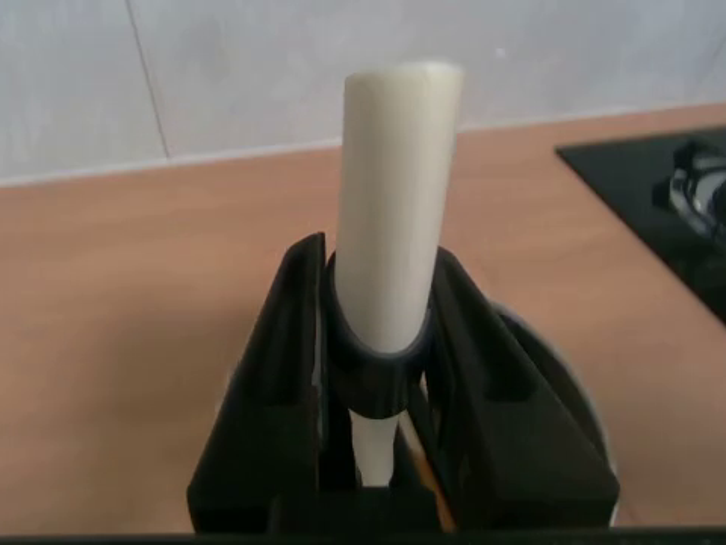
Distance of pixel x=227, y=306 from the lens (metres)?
0.445 metres
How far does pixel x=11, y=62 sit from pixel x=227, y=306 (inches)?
13.8 inches
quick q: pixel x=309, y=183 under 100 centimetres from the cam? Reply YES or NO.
YES
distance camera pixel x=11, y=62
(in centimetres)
48.8 centimetres
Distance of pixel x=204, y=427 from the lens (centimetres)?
36.2 centimetres
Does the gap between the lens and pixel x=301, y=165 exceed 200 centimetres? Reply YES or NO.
NO
